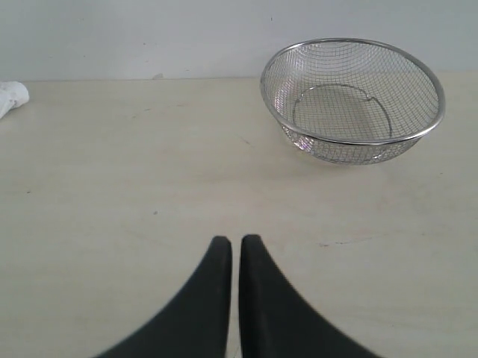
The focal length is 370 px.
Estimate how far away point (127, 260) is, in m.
0.344
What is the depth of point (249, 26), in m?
0.614
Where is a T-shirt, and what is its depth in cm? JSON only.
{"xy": [11, 95], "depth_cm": 59.7}
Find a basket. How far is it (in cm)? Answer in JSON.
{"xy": [351, 97], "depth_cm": 56.8}
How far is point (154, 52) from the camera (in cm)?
66.0
